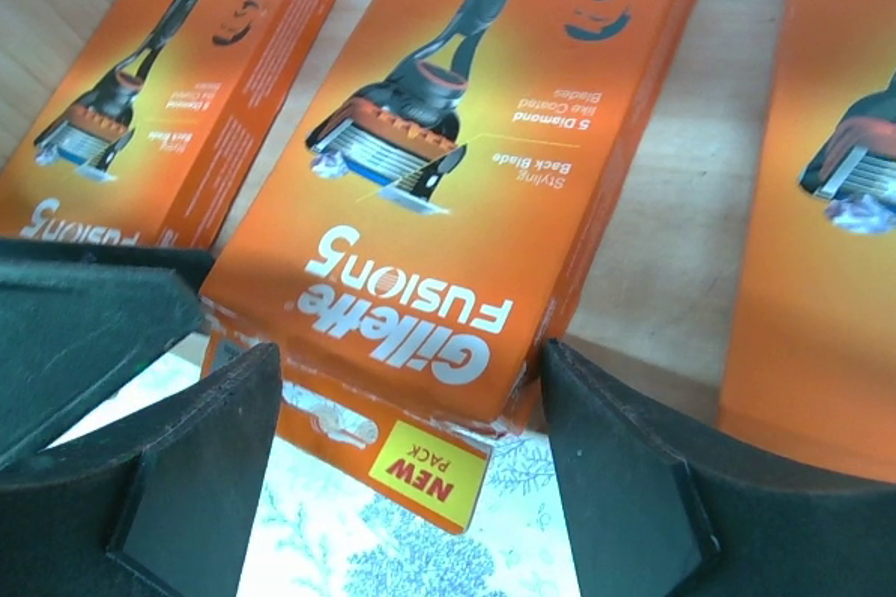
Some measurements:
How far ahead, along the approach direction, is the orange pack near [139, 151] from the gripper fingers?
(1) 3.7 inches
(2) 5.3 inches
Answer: 1
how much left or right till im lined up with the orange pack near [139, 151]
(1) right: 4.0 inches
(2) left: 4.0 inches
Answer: 2
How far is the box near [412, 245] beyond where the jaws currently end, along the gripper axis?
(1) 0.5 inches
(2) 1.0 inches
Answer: 2
